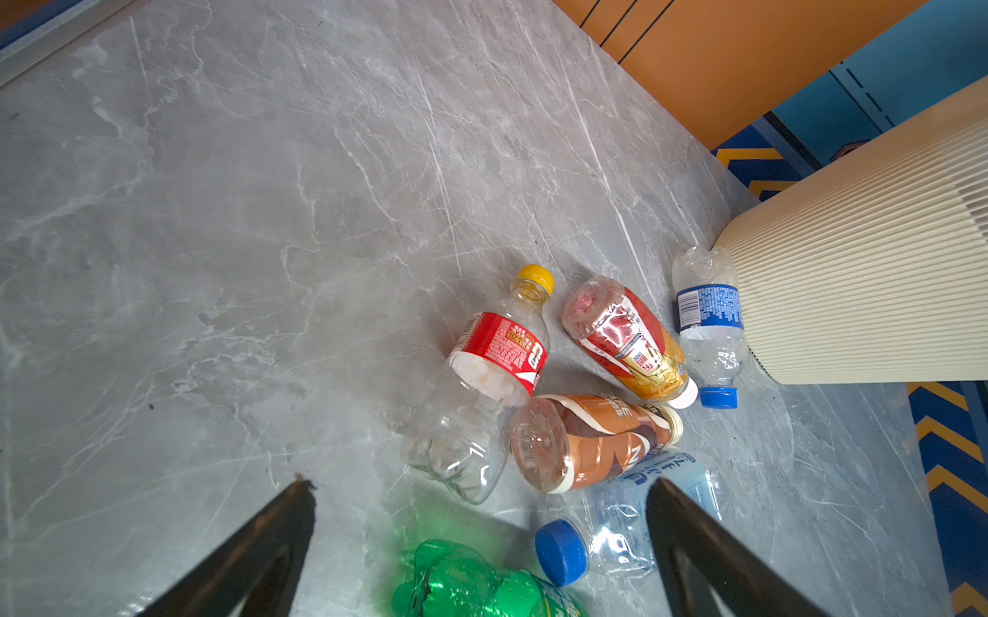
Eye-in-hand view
left or right: the green bottle @ <458, 585> position relative to gripper in the image? Format: JSON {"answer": "left"}
are your jaws right of the yellow cap @ <533, 273>? Format: JSON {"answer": false}
Would a 80 millimeters forward shift leave the gripper's fingertips short of the yellow cap @ <533, 273>? Format: JSON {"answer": true}
